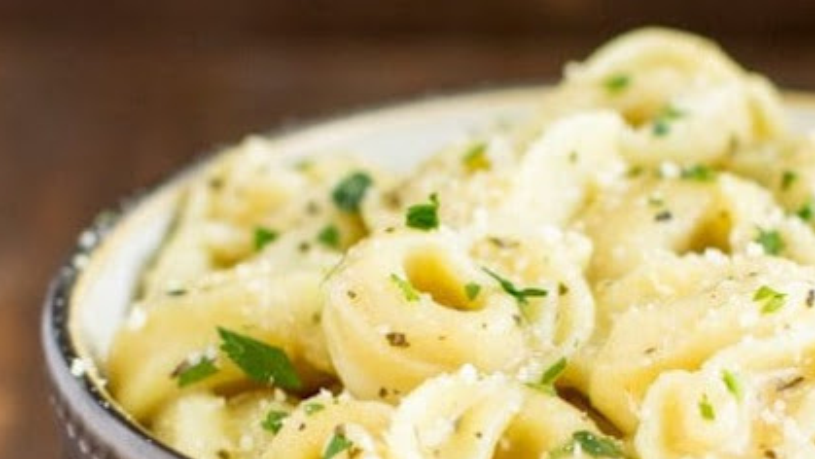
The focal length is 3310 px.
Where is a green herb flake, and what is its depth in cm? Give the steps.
Location: (259, 360)
Endpoints: (216, 329), (300, 386)
Apparent size = sqrt((300 - 216)**2 + (386 - 329)**2) = 102 px
True size ~ 1.1 cm
Depth = focal length * true size / apparent size = 3310 * 1.1 / 102 = 35.7 cm
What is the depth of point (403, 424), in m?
0.324
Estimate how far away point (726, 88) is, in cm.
39.9
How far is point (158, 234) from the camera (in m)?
0.396
